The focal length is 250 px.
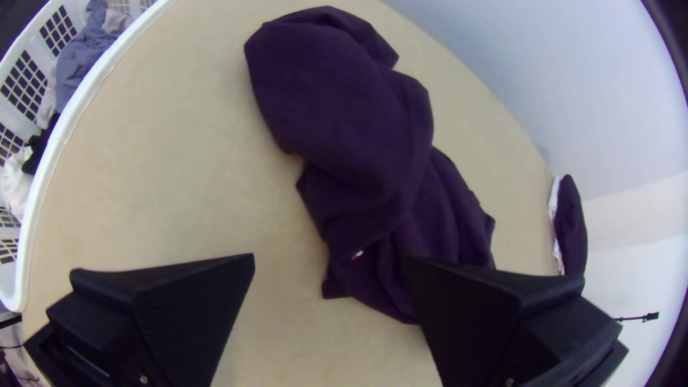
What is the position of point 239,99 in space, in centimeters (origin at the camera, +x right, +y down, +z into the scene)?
(-8.7, -9.7, 22.0)

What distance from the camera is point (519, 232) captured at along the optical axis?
1.245 ft

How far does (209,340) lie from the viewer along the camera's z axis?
0.067 meters

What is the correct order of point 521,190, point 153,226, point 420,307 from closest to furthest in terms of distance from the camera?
1. point 420,307
2. point 153,226
3. point 521,190

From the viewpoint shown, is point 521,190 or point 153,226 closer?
point 153,226

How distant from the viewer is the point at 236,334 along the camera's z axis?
185 millimetres

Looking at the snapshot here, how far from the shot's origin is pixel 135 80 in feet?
0.588

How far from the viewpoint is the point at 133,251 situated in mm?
163

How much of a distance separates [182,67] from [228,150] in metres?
0.114

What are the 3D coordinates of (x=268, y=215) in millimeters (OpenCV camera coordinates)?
(-51, 15, 215)

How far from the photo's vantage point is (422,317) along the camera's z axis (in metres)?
0.084

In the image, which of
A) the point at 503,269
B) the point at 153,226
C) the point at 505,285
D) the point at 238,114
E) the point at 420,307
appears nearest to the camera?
the point at 505,285

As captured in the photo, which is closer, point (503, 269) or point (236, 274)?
point (236, 274)

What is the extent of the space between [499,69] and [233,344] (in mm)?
767

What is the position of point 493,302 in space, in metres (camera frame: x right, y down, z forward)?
(0.042, 0.026, 0.048)

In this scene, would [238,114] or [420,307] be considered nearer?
[420,307]

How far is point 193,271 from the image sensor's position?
0.208ft

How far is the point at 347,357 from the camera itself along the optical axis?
0.713 ft

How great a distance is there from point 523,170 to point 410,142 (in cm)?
45.8

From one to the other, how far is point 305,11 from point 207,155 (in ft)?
0.596

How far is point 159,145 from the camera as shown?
7.29 inches

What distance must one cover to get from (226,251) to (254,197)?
53 millimetres

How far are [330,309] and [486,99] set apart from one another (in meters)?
0.500
